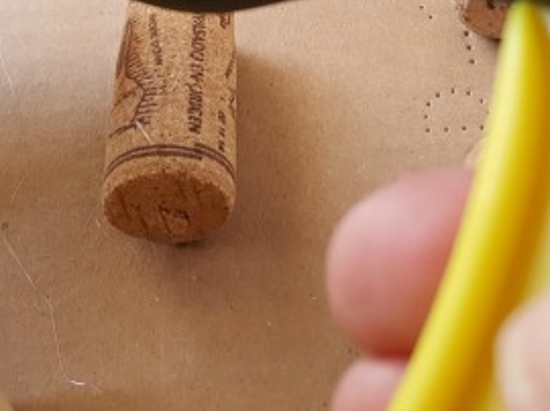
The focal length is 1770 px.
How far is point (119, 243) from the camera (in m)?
0.32
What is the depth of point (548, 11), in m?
0.20
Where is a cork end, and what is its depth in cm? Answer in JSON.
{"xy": [170, 204], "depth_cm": 30.7}
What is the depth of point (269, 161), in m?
0.33
